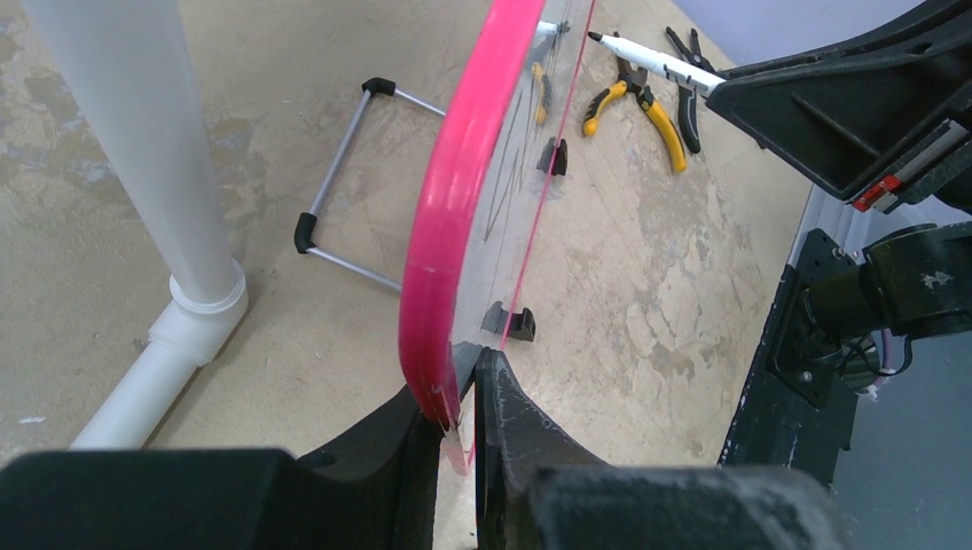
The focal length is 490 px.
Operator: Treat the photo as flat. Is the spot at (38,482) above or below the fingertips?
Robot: Below.
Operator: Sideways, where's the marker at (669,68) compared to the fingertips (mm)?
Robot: 93 mm to the right.
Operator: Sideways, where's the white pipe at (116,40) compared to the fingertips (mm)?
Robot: 67 mm to the left.
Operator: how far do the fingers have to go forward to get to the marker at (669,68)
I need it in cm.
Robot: 15.2 cm.
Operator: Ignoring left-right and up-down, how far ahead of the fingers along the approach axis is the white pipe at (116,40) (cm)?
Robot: 2.0 cm.
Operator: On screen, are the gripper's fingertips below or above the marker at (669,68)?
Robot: Below.
